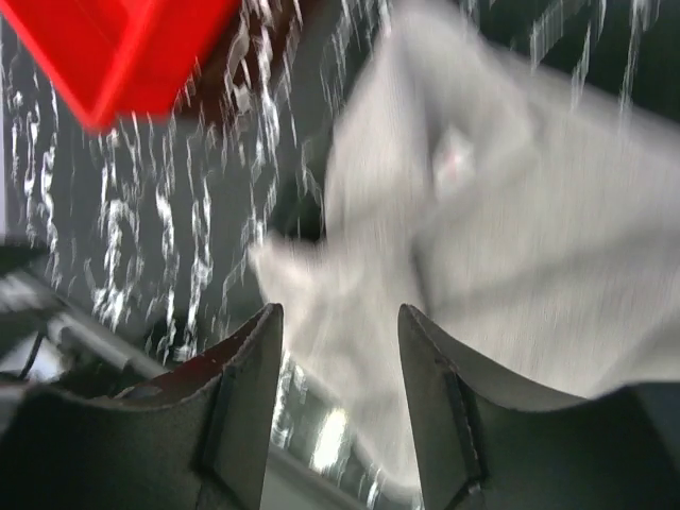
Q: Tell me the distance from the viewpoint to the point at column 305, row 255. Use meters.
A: The depth of the point at column 305, row 255 is 0.356 m.
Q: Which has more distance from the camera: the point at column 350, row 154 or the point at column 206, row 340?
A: Of the two, the point at column 206, row 340 and the point at column 350, row 154, the farther is the point at column 206, row 340.
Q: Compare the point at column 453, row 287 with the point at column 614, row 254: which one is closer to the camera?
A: Of the point at column 453, row 287 and the point at column 614, row 254, the shallower in depth is the point at column 614, row 254.
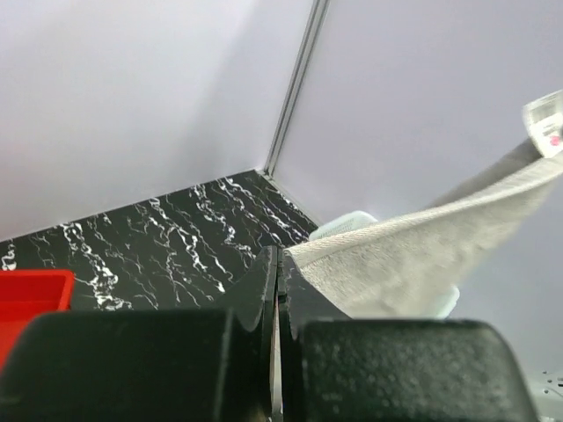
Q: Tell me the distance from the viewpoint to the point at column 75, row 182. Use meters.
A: The depth of the point at column 75, row 182 is 0.758 m.
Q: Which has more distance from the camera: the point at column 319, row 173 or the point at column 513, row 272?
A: Of the two, the point at column 513, row 272 and the point at column 319, row 173, the farther is the point at column 319, row 173.
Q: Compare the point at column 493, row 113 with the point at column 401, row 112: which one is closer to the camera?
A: Of the point at column 493, row 113 and the point at column 401, row 112, the shallower in depth is the point at column 493, row 113.
